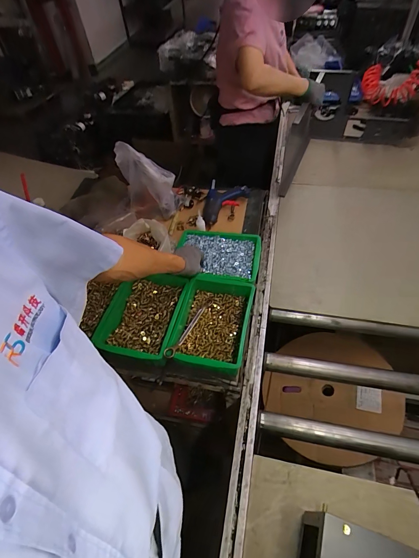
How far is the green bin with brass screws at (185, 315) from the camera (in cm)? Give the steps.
Endpoints: (225, 278), (201, 368)
True span ≈ 24.2 cm
Apparent span = √((225 − 201)² + (368 − 278)²) = 93 px
Focal length ≈ 300 px
Depth = focal length × true span ÷ apparent span = 300 × 24.2 ÷ 93 = 78.1 cm
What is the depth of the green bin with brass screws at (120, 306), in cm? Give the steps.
Endpoints: (158, 274), (128, 357)
True span ≈ 23.4 cm
Apparent span = √((158 − 128)² + (357 − 274)²) = 88 px
Depth = focal length × true span ÷ apparent span = 300 × 23.4 ÷ 88 = 79.8 cm
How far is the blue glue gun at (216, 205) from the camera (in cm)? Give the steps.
Endpoints: (205, 226), (249, 189)
True span ≈ 20.3 cm
Apparent span = √((249 − 205)² + (226 − 189)²) = 57 px
Depth = focal length × true span ÷ apparent span = 300 × 20.3 ÷ 57 = 106.8 cm
